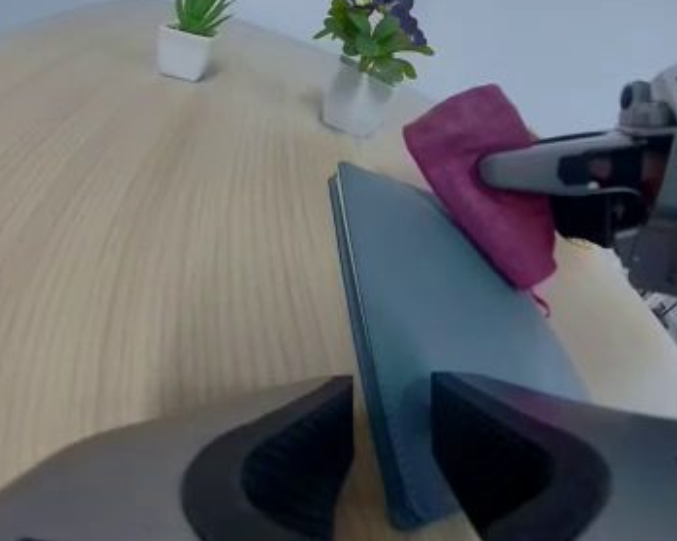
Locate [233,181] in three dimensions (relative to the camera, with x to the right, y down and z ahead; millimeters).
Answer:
(-69, -56, 181)

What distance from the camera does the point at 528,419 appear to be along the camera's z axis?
0.062m

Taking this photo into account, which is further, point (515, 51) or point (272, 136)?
point (515, 51)

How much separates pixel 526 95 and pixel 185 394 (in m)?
1.244

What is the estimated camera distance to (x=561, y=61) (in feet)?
2.327

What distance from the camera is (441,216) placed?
0.228m

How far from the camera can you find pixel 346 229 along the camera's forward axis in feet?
0.573

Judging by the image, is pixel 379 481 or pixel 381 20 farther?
pixel 381 20

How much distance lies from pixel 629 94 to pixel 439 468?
10.02 inches

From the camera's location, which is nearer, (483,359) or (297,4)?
(483,359)

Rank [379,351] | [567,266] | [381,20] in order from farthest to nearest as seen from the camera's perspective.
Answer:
[567,266] → [381,20] → [379,351]

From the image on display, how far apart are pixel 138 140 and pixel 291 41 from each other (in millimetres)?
623

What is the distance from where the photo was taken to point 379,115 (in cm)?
28.4

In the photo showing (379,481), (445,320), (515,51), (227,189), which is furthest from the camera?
(515,51)

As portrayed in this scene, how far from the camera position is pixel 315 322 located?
0.454ft

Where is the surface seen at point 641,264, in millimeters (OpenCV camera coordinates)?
(191, 4, 129)

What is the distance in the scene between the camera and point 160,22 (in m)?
0.352

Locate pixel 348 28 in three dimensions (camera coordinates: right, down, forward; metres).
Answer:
(0.002, -0.212, 0.205)

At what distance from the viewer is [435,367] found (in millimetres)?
134

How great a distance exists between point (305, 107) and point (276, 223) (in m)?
0.210

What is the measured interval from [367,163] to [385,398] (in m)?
0.220

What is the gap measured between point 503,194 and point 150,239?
0.728ft

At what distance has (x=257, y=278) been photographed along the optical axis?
0.467 feet
